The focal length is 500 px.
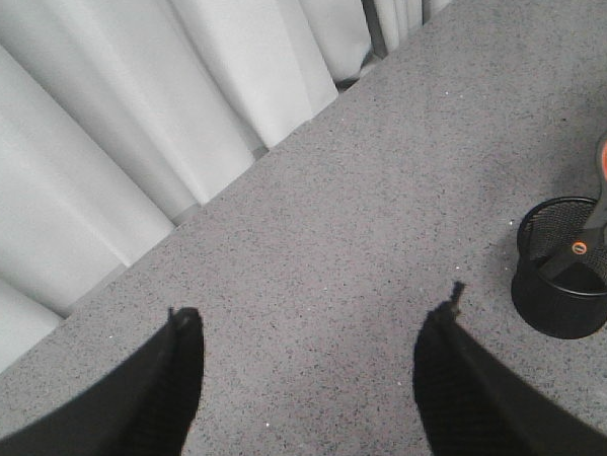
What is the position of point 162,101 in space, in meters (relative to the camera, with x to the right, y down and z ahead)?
(-0.134, -0.121, 0.476)

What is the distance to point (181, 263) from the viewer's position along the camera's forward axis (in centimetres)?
57.0

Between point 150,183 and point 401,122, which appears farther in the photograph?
point 401,122

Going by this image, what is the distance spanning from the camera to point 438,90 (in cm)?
63.7

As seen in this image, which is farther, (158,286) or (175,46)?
(158,286)

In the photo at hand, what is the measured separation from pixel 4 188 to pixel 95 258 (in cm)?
13.2

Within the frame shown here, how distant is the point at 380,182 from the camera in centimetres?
57.6

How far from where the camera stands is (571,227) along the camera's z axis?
41.7cm

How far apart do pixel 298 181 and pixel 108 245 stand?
0.729 feet

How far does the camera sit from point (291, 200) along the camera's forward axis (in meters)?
0.59

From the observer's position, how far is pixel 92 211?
0.49m

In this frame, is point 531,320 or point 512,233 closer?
point 531,320

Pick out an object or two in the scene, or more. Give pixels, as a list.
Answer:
- bucket [570, 288]

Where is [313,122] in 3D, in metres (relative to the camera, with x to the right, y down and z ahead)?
(0.013, -0.140, 0.651)

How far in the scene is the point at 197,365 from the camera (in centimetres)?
10.7

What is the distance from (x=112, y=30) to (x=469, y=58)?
0.46 m

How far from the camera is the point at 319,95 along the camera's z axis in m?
0.64

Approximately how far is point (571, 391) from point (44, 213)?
481 millimetres
